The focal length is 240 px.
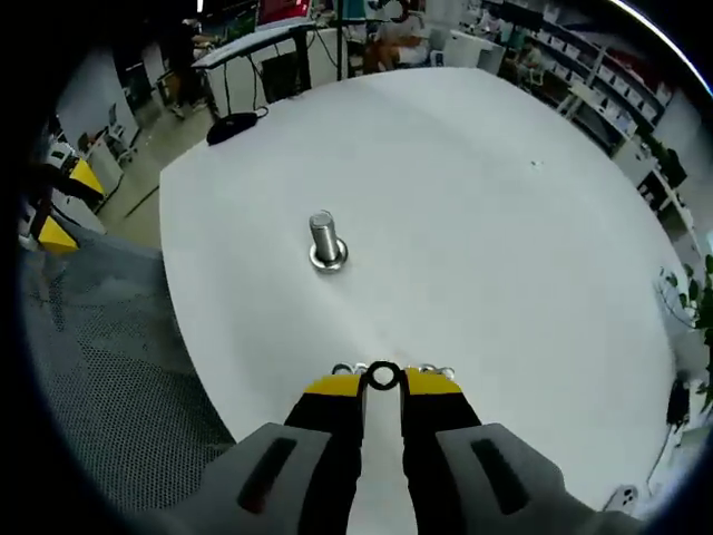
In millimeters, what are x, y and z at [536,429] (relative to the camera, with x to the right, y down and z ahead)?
(174, 173, 159)

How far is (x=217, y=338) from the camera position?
196 mm

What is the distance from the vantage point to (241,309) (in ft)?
0.69

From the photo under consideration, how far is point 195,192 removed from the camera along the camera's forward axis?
0.29m

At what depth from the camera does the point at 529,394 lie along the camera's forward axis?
0.18 meters

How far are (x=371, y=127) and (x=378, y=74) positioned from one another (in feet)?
1.14

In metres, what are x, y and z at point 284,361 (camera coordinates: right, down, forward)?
(-0.080, 0.086, 0.192)

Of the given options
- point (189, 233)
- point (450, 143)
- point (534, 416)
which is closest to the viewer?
point (534, 416)

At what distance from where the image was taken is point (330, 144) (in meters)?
0.33

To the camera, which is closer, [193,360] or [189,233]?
[193,360]

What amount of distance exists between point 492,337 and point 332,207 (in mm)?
227

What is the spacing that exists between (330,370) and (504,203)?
302 millimetres

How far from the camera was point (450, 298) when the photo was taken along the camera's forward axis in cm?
22.4

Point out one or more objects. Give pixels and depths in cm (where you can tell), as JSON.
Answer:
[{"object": "small dark washer", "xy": [383, 365]}, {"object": "threaded steel stud", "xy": [324, 242], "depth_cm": 19.5}, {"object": "white table", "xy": [479, 190], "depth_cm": 29.5}]

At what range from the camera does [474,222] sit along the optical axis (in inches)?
10.54

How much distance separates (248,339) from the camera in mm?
198

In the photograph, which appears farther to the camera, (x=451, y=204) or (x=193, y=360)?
(x=451, y=204)

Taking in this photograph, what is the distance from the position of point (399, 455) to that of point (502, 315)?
17.1 cm
